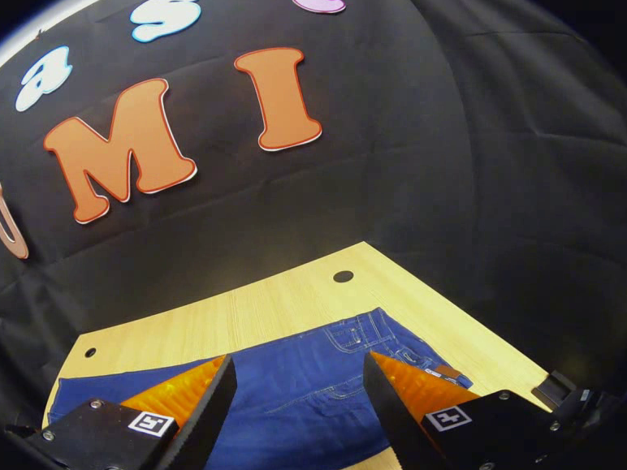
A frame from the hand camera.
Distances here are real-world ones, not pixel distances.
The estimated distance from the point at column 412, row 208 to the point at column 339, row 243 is 27.3 centimeters.
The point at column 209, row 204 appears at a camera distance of 62.8 centimeters.
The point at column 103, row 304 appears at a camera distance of 62.0 centimeters.
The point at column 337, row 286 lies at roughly 62.0 centimeters from the camera.
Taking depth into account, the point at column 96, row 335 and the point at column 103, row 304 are 14.9 centimeters apart.
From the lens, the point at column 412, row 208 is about 79.9 centimeters away.
